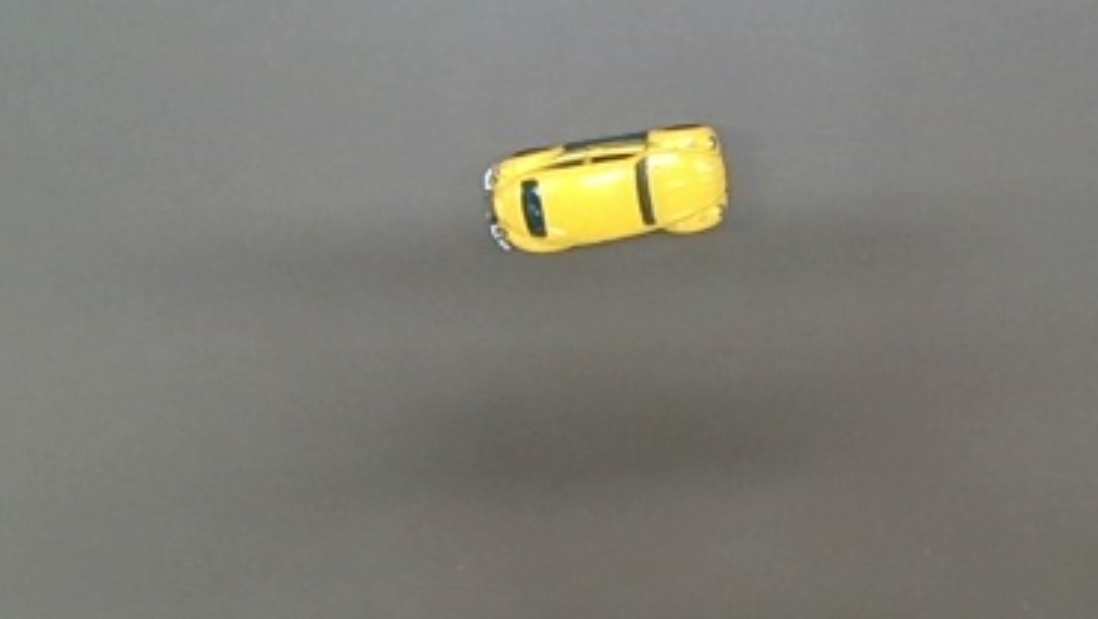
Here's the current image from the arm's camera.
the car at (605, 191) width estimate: 0.047 m
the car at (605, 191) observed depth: 0.503 m
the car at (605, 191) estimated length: 0.107 m
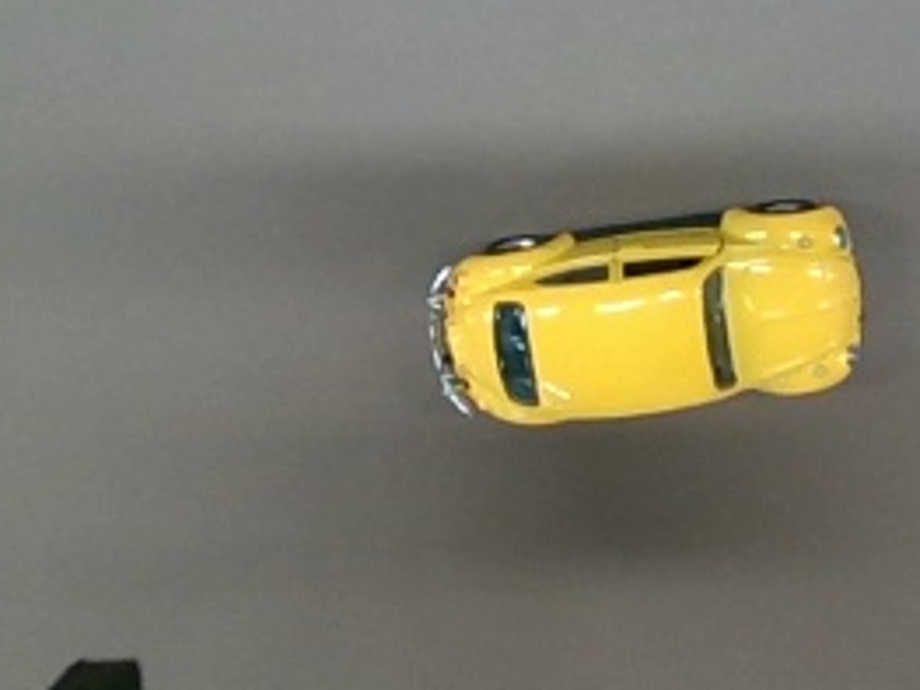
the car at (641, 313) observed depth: 0.325 m
